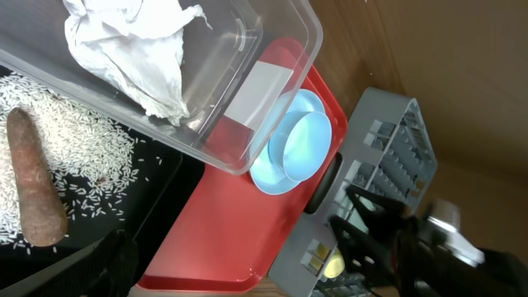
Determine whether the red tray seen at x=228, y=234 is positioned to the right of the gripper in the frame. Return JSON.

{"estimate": false}

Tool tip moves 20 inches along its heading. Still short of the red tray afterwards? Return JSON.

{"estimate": false}

